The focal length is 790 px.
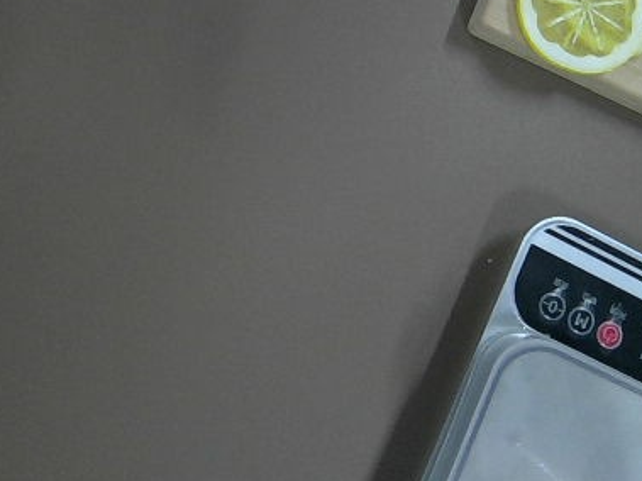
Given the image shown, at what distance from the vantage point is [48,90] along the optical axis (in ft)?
1.058

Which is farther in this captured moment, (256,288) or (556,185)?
(556,185)

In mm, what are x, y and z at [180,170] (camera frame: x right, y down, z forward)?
(-60, -30, 334)

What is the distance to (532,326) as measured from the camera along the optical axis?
0.343 metres

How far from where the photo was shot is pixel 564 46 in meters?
0.345

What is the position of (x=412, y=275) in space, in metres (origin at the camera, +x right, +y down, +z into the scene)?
(0.041, 0.015, 0.355)

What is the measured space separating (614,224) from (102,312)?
23.5cm

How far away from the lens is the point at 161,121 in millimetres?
332

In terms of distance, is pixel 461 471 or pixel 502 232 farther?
pixel 502 232

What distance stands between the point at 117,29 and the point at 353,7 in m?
0.104

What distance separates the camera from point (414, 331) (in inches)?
13.97

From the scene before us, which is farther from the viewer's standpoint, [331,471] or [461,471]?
[331,471]

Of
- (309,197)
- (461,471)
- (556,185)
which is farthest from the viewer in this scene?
(556,185)

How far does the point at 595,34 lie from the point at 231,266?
0.619ft

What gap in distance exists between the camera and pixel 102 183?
32.7 cm

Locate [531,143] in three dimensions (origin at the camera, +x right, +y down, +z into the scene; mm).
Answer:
(97, -45, 366)

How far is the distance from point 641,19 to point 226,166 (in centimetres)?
19.4

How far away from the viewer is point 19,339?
1.053ft

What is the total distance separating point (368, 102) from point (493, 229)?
8.1cm

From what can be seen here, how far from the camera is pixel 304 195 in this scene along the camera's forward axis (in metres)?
0.344

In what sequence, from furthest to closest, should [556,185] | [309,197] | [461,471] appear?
[556,185] → [309,197] → [461,471]

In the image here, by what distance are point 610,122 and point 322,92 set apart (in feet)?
0.454

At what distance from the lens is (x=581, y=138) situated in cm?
37.1
